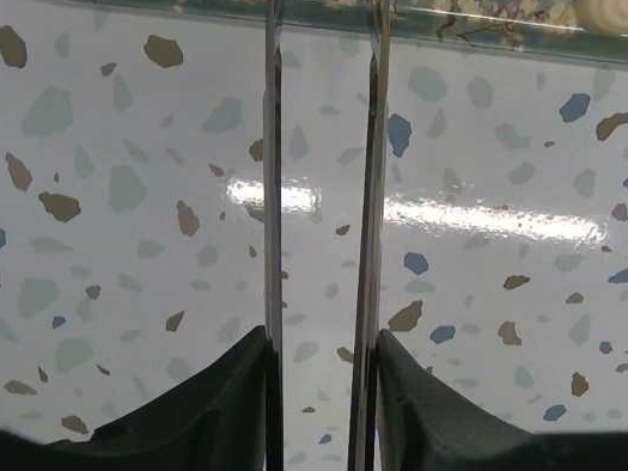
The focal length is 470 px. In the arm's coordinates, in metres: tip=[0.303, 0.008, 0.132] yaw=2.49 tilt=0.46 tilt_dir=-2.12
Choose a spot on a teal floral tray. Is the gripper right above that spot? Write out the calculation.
Teal floral tray: at (497, 7)
Where the gripper would land: (342, 220)
Offset right in the picture: about 0.071 m
Offset up in the picture: about 0.106 m
Picture right, in the arm's axes = (cos(yaw), sin(yaw)) = (cos(2.49), sin(2.49)) = (-0.795, 0.606)
Picture up, in the arm's axes = (-sin(yaw), cos(yaw)) = (-0.606, -0.795)
Move = offset right * picture right + offset up * picture up = 0.071 * (-0.795, 0.606) + 0.106 * (-0.606, -0.795) = (-0.121, -0.041) m
New position = tip + move = (0.303, 0.008) + (-0.121, -0.041) = (0.182, -0.033) m
Distance to move = sqrt((-0.121)^2 + (-0.041)^2) = 0.128 m
Lined up (within 0.02 m)? 0.128 >= 0.02, so no
